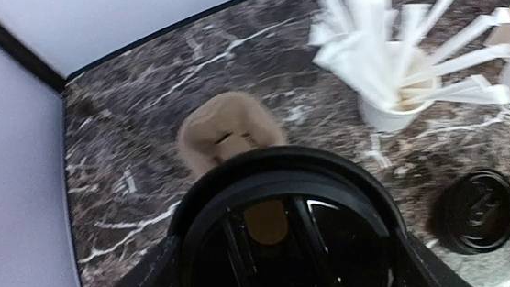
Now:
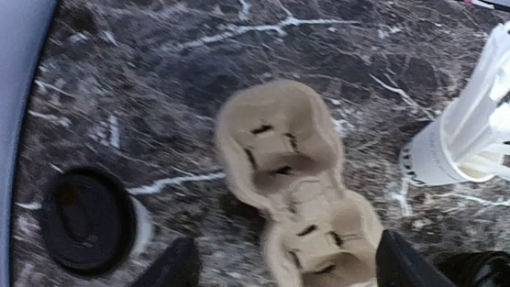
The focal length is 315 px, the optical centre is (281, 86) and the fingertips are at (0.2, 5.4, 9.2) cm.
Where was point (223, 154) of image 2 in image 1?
[191, 168]
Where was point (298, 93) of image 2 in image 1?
[232, 100]
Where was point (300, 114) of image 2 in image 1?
[242, 115]
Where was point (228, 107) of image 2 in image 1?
[184, 131]
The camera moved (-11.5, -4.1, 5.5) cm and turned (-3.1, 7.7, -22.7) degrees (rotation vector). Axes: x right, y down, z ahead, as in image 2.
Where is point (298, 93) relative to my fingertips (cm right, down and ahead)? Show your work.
Same point in image 1: (232, 100)
Lens distortion: small
Without the rotation = (232, 100) rotated by (3.1, -7.7, 22.7) degrees = (190, 54)
Parallax in x = 190 - 298 = -108 px
Pixels from centre = 190 - 281 = -91 px
Depth = (focal length * move right - pixels from centre * move ahead) / parallax = (315 * (-11.5) - (-91) * 5.5) / (-108) = (-3622.5 - (-500.5)) / (-108) = -3122 / (-108) = 28.9 cm
Right of the camera = (x - centre x) * depth / focal length = (298 - 281) * 28.9 / 315 = 1.6 cm
Down from the camera = (y - centre y) * depth / focal length = (93 - 86) * 28.9 / 315 = 0.6 cm
From the fingertips = (right, down, depth) - fingertips = (1.6, 0.6, 28.9) - (0.2, 5.4, 9.2) = (1.4, -4.8, 19.7) cm
Between the fingers? no
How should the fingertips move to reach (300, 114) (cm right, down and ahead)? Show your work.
Same point in image 1: (242, 115)
Lens distortion: small
Without the rotation = (242, 115) rotated by (3.1, -7.7, 22.7) degrees = (194, 73)
Parallax in x = 194 - 300 = -106 px
Pixels from centre = 194 - 281 = -87 px
Depth = (focal length * move right - pixels from centre * move ahead) / parallax = (315 * (-11.5) - (-87) * 5.5) / (-106) = (-3622.5 - (-478.5)) / (-106) = -3144 / (-106) = 29.7 cm
Right of the camera = (x - centre x) * depth / focal length = (300 - 281) * 29.7 / 315 = 1.8 cm
Down from the camera = (y - centre y) * depth / focal length = (114 - 86) * 29.7 / 315 = 2.6 cm
From the fingertips = (right, down, depth) - fingertips = (1.8, 2.6, 29.7) - (0.2, 5.4, 9.2) = (1.6, -2.8, 20.5) cm
Between the fingers? no
